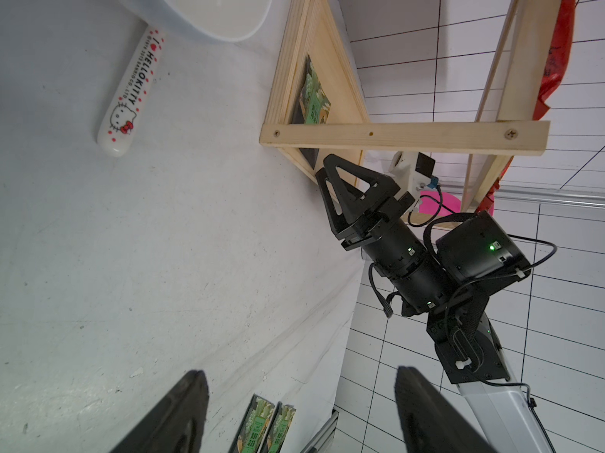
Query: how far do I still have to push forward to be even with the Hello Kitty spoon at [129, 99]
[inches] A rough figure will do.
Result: 4 inches
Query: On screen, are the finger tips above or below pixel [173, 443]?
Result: above
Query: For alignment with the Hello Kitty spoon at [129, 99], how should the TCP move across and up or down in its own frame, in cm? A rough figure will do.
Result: left 10 centimeters and up 8 centimeters
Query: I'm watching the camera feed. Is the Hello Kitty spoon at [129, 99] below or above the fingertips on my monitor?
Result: above
